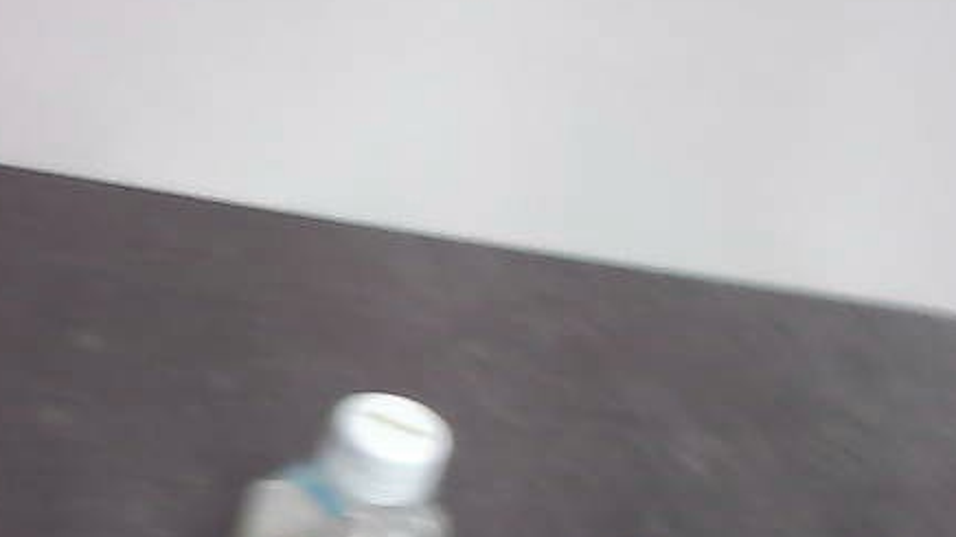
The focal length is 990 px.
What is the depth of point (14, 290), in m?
0.602
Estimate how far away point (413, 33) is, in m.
0.731
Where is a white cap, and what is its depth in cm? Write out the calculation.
Position in the image: (387, 443)
Opposite edges: (328, 430), (444, 471)
Apparent size = sqrt((444 - 328)^2 + (471 - 430)^2) = 123 px
Real size ≈ 3.5 cm
Distance from the camera = focal length * real size / apparent size = 990 * 3.5 / 123 = 28.2 cm
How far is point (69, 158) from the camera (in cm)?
71.7
